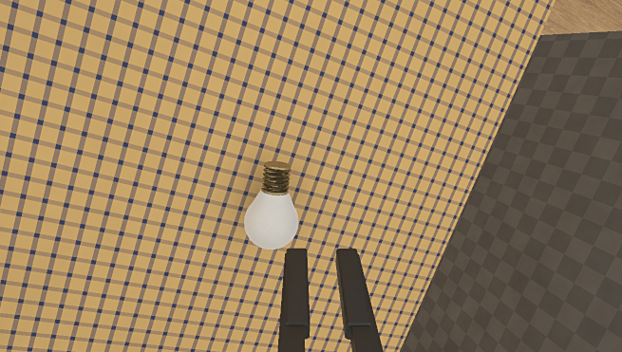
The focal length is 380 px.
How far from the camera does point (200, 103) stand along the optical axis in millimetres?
223

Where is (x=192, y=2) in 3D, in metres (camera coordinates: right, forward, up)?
(-0.066, 0.205, 0.096)

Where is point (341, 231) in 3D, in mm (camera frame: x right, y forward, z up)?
(21, 279, -40)

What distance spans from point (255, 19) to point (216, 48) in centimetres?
2.8

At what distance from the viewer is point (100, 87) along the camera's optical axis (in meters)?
0.204

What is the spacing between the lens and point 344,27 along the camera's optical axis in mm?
235

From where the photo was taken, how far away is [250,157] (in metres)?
0.242

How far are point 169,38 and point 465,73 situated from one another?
0.198m

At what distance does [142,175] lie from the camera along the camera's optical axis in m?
0.225

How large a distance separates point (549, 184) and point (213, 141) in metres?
0.599

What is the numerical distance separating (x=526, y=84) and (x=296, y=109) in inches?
25.16

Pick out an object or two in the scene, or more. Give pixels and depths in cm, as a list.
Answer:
- bulb (273,210): 22.6 cm

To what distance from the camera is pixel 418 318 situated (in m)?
0.824

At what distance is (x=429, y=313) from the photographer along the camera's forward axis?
79.9 centimetres

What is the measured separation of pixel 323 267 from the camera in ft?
0.930
